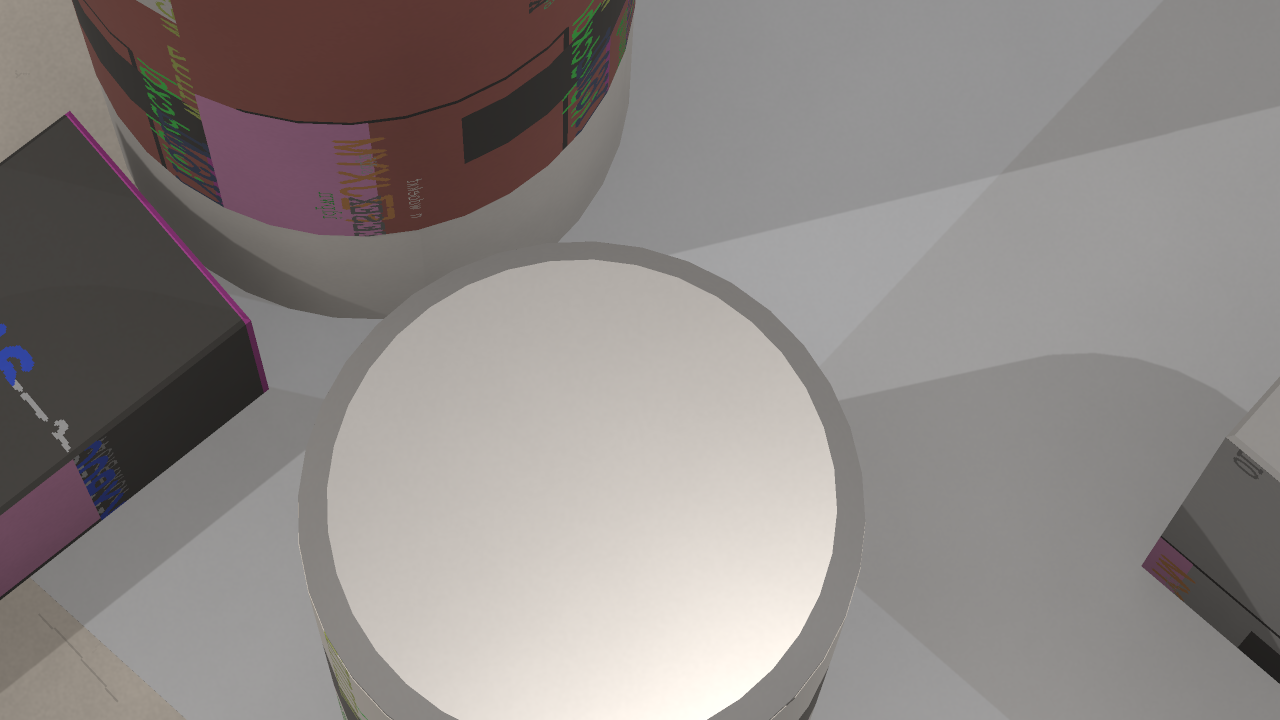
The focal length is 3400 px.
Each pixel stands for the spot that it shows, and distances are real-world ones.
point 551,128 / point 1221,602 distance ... 5 inches
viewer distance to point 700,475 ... 17 inches
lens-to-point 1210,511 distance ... 20 inches
